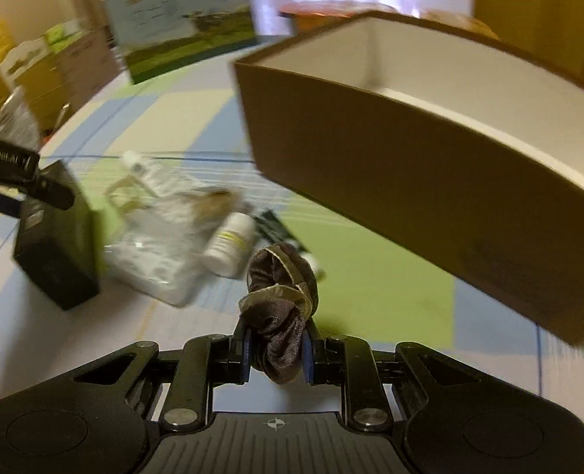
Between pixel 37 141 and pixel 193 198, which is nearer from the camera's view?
pixel 193 198

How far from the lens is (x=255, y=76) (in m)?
0.219

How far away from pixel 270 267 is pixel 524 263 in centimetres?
15.7

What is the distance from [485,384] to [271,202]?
9.64 inches

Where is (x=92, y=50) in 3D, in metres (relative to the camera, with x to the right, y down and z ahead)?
(-0.821, -0.798, 1.007)

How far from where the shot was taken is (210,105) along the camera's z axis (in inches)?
16.73

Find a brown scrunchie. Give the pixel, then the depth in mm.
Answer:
[282,293], 113 mm

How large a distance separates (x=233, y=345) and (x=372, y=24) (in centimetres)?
41.2

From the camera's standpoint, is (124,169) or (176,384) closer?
(176,384)

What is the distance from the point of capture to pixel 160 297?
224 millimetres

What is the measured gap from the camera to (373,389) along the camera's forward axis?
0.218 feet

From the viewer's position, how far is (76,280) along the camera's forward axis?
215 mm

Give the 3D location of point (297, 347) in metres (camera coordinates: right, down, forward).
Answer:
(0.002, 0.041, 0.115)

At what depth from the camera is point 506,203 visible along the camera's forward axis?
151 mm

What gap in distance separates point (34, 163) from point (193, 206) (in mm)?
121

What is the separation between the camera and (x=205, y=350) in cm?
8.4

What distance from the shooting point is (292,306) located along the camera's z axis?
0.112 m

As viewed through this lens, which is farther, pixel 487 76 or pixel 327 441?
pixel 487 76

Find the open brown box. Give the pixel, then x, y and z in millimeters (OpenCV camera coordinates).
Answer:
(428, 189), at (85, -30, 187)
